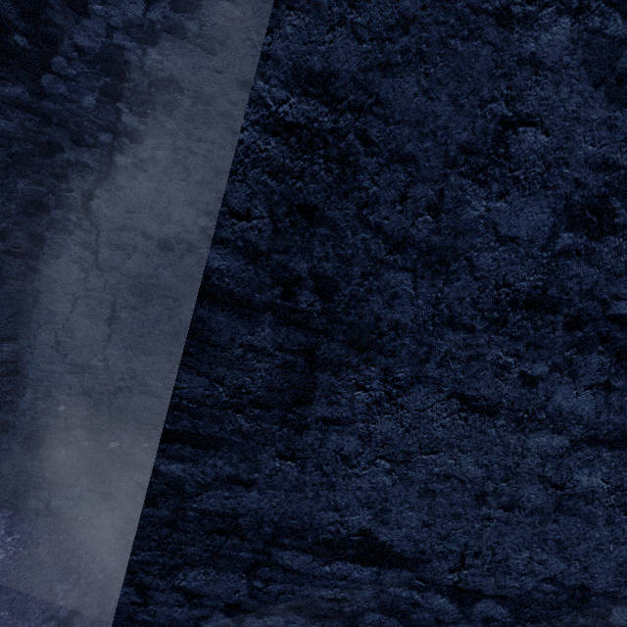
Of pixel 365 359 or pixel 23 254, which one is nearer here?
pixel 365 359

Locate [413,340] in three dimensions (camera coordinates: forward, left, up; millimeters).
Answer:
(1240, -397, -107)

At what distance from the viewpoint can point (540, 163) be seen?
1.13 metres

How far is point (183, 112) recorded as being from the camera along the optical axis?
3250mm

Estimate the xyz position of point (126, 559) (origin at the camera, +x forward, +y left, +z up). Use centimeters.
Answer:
(399, 237, -313)

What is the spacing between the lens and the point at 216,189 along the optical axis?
3.42 metres

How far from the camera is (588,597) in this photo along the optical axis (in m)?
1.59

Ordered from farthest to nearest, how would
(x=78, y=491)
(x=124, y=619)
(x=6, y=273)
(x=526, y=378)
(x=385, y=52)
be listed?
(x=78, y=491)
(x=6, y=273)
(x=124, y=619)
(x=526, y=378)
(x=385, y=52)

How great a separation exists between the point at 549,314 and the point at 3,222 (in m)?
4.67

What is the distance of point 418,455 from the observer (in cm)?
135

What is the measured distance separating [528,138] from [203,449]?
1.70 metres

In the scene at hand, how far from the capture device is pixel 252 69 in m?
3.21

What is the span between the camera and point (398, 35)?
101cm

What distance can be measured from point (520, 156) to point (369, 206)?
0.56 m

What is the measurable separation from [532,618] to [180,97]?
4798 mm

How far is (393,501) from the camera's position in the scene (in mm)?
1396

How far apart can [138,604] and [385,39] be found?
2485 mm

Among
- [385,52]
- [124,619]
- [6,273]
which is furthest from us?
[6,273]

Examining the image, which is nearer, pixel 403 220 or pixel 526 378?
pixel 403 220

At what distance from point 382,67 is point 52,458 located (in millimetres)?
5293

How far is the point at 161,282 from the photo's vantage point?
359 centimetres

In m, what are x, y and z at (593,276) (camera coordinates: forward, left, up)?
(1.23, -1.10, 0.14)

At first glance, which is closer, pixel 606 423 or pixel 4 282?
pixel 606 423
